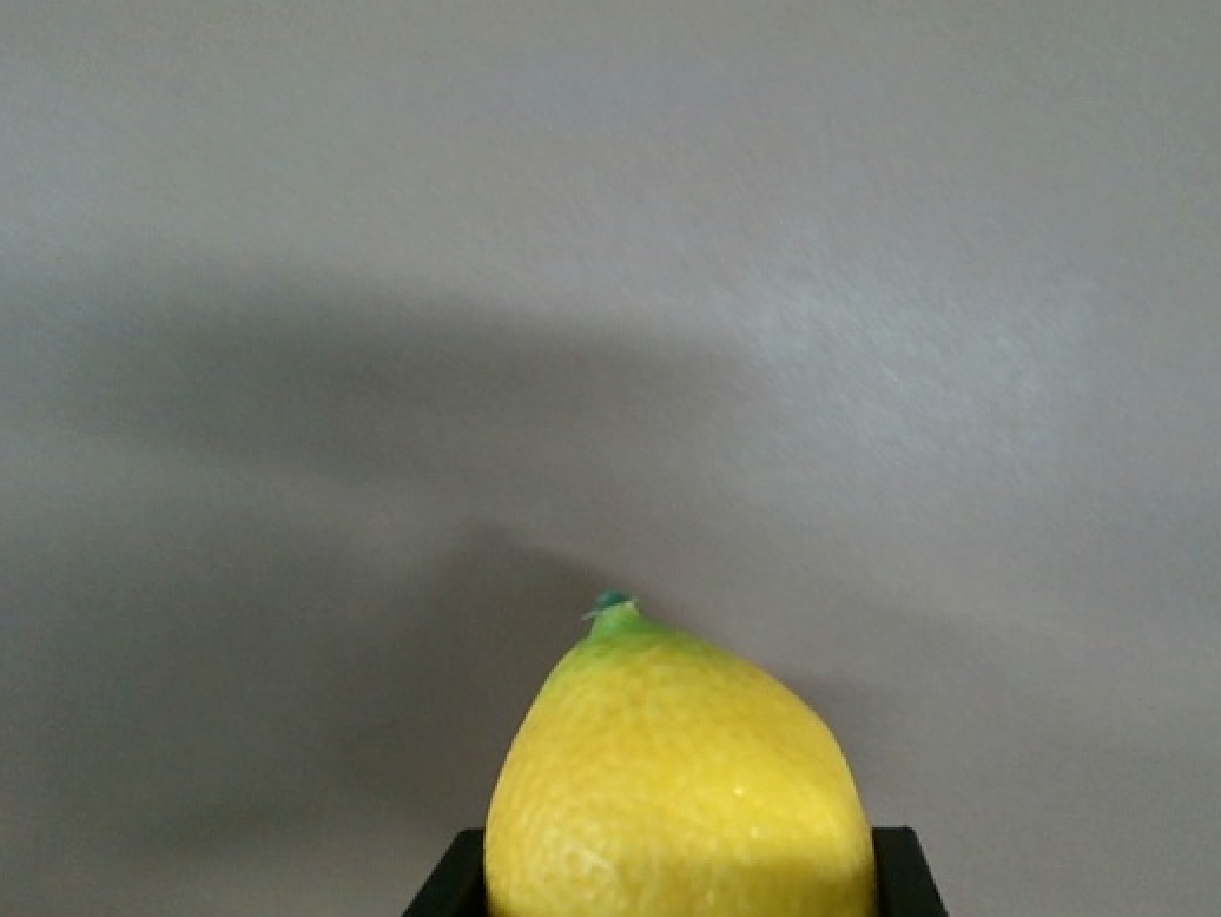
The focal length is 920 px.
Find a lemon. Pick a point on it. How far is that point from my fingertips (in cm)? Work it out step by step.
Where the fingertips would meet: pixel (688, 861), depth: about 16.4 cm
Lemon: pixel (682, 842), depth: about 11.7 cm
Forward = object depth - fingertip depth = 11.7 - 16.4 = -4.7 cm
Right of the fingertips: about 0.2 cm
Down from the fingertips: about -1.9 cm
Distance = sqrt(forward^2 + right^2 + down^2) = sqrt((-4.7)^2 + 0.2^2 + (-1.9)^2) = 5.1 cm
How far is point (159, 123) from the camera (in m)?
0.181
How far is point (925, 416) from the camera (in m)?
0.205
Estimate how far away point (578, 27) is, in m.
0.185
